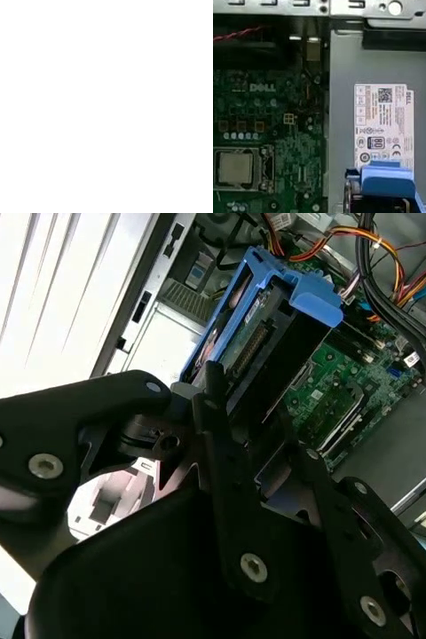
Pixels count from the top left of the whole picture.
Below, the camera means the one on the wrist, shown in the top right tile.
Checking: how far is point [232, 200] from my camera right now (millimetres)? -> 448
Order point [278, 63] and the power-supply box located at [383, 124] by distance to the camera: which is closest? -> power-supply box located at [383, 124]
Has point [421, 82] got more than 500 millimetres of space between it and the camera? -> No
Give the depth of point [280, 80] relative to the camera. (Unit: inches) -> 18.1
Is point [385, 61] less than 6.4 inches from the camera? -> No
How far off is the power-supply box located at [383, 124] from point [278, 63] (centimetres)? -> 11.6
